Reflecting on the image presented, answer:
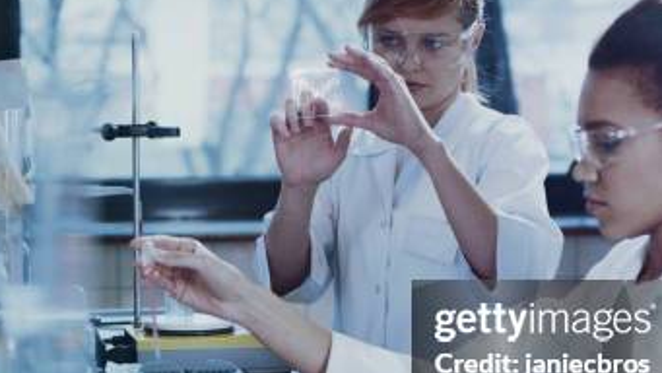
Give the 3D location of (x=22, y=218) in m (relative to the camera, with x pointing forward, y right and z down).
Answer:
(1.33, -0.33, 0.03)

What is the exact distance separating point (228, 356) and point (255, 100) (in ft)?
1.21

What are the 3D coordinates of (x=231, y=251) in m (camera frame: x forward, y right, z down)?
(1.73, -0.14, 0.09)

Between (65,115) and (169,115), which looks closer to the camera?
(65,115)

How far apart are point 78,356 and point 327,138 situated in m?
0.50

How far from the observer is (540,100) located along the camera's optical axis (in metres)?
1.84

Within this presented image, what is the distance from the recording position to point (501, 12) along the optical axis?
190cm

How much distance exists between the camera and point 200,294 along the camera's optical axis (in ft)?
5.11

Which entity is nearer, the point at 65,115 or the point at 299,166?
the point at 65,115

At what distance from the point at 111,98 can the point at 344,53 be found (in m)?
0.33

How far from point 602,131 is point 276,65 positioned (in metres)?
0.47

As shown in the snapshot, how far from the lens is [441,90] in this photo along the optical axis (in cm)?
174

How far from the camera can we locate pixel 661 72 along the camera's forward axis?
1617mm

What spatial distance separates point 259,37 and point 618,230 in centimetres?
59

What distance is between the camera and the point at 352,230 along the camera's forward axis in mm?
1768

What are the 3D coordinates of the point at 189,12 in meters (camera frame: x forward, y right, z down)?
(1.81, -0.21, -0.25)

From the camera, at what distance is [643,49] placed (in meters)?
1.70

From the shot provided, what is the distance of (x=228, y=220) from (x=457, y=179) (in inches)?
13.1

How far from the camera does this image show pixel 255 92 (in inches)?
70.1

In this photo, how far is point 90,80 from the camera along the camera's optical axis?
172cm
